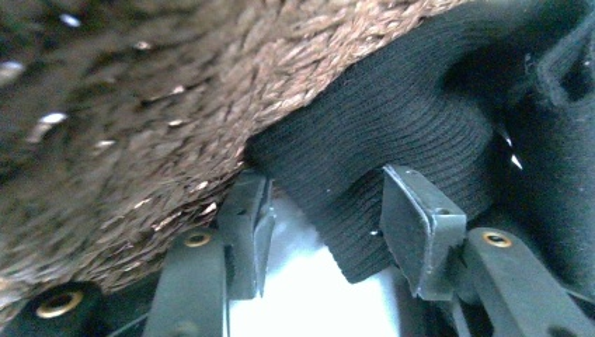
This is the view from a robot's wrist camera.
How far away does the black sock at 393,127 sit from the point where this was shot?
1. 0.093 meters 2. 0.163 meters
1.
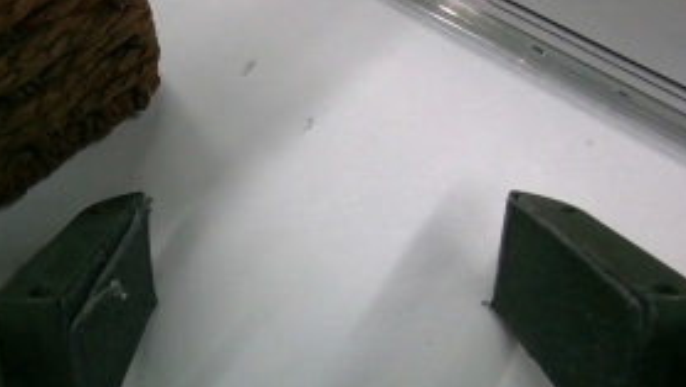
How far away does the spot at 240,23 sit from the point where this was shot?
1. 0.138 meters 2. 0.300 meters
1.
